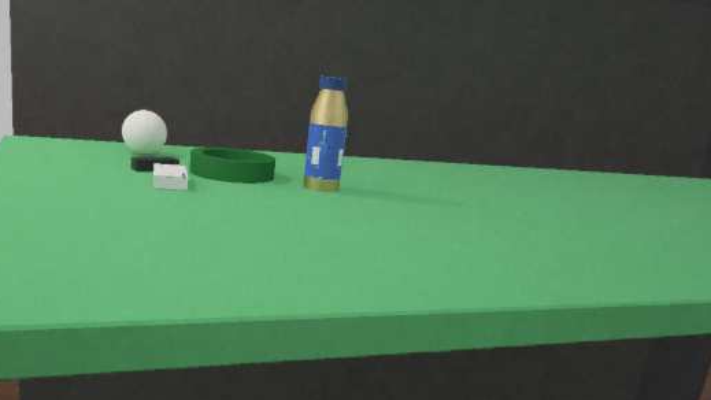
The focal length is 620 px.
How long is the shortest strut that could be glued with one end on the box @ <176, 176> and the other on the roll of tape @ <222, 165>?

2.3 centimeters

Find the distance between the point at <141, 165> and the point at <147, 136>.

10.1 centimeters

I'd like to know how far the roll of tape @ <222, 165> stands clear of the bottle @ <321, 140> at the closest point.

3.9 centimeters

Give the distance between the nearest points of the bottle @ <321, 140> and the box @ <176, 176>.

13.6 centimeters

